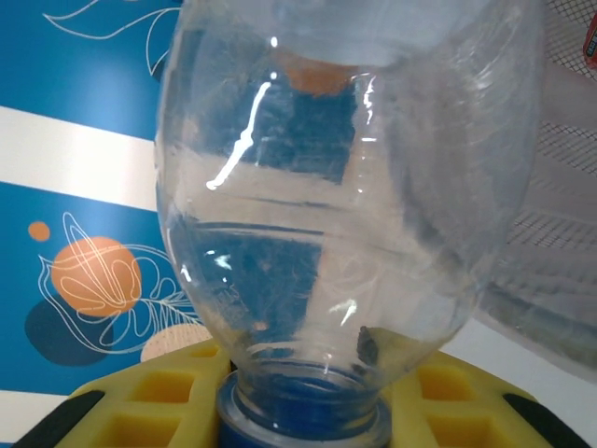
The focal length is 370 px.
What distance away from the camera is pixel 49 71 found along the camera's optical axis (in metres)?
0.580

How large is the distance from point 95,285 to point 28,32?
430 mm

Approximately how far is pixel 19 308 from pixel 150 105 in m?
0.455

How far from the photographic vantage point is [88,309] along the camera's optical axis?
2.276 feet

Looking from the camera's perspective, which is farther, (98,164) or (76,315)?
(76,315)

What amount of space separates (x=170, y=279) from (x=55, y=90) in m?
0.372

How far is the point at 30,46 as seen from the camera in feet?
1.865

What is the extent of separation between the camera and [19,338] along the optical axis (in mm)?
695

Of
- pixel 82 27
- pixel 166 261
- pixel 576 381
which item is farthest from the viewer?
pixel 166 261

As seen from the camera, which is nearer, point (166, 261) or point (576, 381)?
point (576, 381)

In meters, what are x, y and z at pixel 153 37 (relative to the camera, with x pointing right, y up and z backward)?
(-0.229, 0.297, -0.580)

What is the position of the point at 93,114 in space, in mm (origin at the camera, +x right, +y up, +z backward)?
(-337, 182, -603)

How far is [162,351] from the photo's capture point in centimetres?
74.0

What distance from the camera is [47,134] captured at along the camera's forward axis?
604 mm

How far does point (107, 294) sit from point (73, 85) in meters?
0.372

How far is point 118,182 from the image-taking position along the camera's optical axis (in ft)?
2.087

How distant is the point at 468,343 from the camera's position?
47.7 cm
